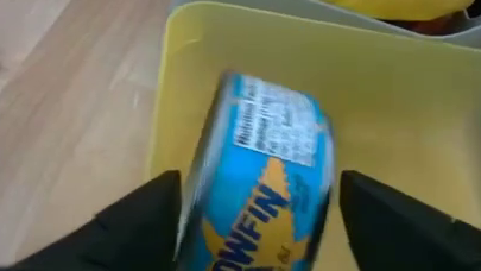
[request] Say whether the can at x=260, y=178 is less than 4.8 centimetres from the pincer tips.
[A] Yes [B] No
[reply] [A]
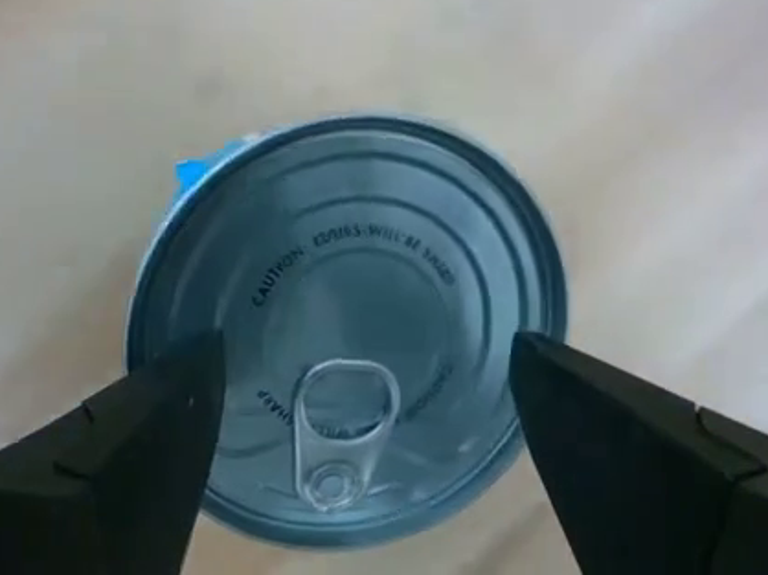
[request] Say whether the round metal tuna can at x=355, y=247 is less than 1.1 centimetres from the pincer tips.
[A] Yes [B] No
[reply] [B]
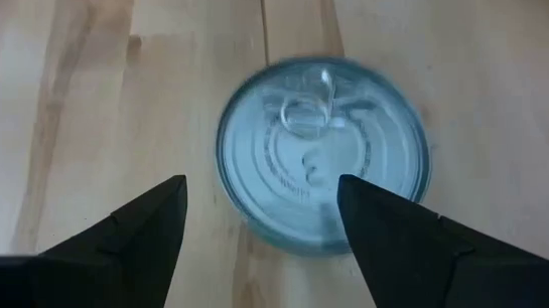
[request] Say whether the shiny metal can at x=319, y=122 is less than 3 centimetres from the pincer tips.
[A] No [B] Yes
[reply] [A]
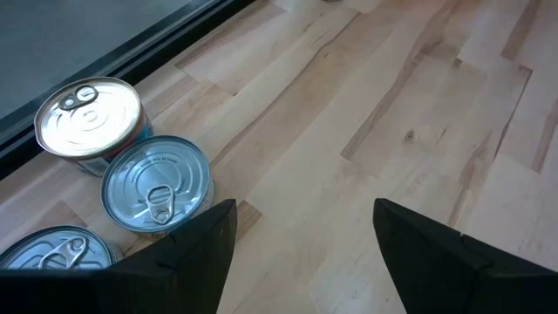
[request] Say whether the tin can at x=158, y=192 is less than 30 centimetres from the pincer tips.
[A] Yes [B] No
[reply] [A]
